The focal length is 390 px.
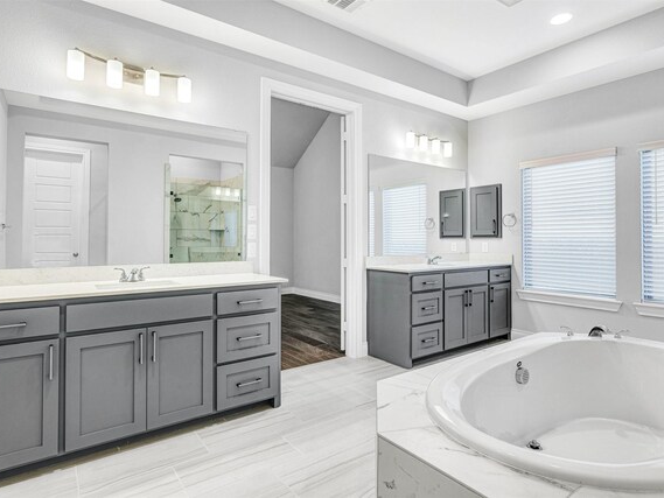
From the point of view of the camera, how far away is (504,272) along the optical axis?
4318 millimetres

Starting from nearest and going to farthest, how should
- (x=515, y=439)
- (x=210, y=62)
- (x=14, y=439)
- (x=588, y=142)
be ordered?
(x=14, y=439) → (x=515, y=439) → (x=210, y=62) → (x=588, y=142)

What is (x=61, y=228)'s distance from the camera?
2.28 metres

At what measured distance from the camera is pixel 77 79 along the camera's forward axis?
228 cm

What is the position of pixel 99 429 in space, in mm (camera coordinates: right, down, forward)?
(-1159, 902, 1922)

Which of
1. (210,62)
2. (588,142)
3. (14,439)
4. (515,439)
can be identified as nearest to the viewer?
(14,439)

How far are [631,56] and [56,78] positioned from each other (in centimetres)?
405

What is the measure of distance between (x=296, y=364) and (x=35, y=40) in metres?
2.94

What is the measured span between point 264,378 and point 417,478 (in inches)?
62.3

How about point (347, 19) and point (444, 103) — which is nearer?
point (347, 19)

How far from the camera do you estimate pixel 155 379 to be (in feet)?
6.84

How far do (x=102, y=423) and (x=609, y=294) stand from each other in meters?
4.08

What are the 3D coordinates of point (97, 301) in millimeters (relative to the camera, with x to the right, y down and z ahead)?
(-1171, 262, 1923)

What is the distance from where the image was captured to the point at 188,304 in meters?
2.20

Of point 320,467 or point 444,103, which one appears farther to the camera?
point 444,103

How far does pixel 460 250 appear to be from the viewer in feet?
15.4

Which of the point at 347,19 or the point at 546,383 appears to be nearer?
the point at 546,383

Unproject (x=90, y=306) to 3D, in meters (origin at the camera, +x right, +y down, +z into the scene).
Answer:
(-1.19, 0.28, 1.90)

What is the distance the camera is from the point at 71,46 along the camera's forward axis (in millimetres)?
2285

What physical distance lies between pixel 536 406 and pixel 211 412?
1828 mm

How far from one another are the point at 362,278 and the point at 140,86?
238 cm

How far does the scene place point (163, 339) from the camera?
212 centimetres

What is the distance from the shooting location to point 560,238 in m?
4.02
